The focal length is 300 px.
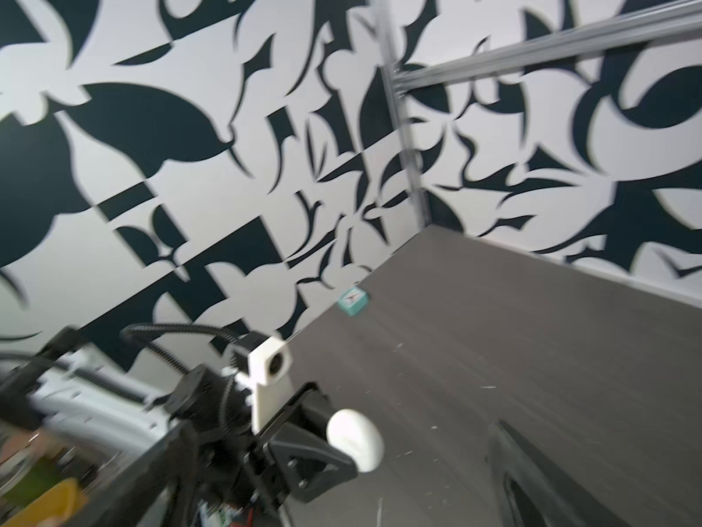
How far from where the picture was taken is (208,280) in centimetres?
68.0

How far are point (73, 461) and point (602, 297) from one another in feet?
3.89

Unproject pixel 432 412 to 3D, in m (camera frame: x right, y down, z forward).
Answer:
(0.139, 0.239, 0.507)

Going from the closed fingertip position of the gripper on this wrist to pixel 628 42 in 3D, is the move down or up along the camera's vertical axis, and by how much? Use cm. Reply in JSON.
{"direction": "up", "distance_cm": 34.0}

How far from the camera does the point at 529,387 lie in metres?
0.49

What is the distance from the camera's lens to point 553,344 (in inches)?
20.62

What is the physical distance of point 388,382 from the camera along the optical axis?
57.5 centimetres

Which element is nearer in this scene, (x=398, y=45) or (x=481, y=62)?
(x=481, y=62)

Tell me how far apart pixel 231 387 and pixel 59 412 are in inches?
8.63

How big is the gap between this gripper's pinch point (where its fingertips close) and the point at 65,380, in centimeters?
41.8

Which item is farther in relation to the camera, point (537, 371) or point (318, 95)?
point (318, 95)

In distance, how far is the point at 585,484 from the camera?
14.93 inches

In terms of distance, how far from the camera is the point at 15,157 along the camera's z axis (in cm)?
45.1

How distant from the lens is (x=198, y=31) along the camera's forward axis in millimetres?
539

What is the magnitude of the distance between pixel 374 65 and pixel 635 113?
546mm

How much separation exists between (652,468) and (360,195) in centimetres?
73.2

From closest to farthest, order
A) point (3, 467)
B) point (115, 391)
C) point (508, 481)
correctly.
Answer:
point (508, 481) → point (115, 391) → point (3, 467)

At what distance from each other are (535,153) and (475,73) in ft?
0.65

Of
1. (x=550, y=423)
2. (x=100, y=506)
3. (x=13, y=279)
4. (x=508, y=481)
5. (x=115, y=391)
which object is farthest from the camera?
(x=13, y=279)

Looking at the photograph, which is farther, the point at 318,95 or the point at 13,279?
the point at 318,95

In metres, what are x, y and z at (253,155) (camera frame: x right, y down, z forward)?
(-0.221, -0.226, 0.659)

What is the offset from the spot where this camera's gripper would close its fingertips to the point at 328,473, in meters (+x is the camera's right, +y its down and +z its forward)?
(-0.015, 0.111, 0.148)

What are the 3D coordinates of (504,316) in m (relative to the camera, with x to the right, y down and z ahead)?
(0.305, 0.101, 0.597)

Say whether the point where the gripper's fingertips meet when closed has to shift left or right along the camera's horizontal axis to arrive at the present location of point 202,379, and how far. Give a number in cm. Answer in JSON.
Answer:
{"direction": "left", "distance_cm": 15.7}

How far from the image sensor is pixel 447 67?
0.65m

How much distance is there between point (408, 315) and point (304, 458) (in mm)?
466

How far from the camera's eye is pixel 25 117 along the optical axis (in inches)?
17.53
